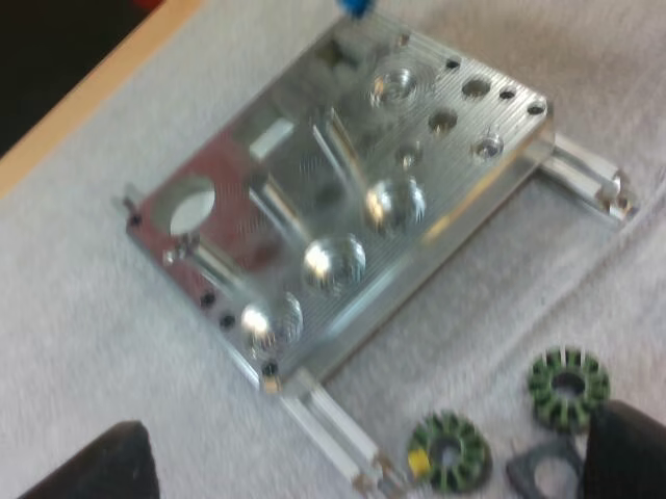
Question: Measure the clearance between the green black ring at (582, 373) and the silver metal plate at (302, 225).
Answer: 8.6 cm.

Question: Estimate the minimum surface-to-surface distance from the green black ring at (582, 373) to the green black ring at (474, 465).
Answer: 2.9 cm.

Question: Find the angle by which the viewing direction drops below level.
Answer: 56 deg.

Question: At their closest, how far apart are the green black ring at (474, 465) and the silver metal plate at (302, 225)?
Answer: 6.6 cm.

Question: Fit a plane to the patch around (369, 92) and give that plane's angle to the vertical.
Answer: 89 deg.

